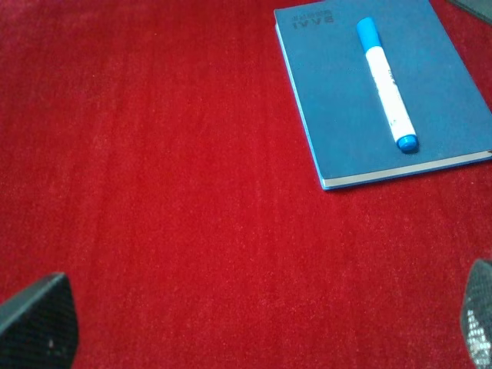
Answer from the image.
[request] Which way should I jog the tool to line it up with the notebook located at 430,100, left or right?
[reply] Right
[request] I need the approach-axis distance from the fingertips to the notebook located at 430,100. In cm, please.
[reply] About 29.9 cm
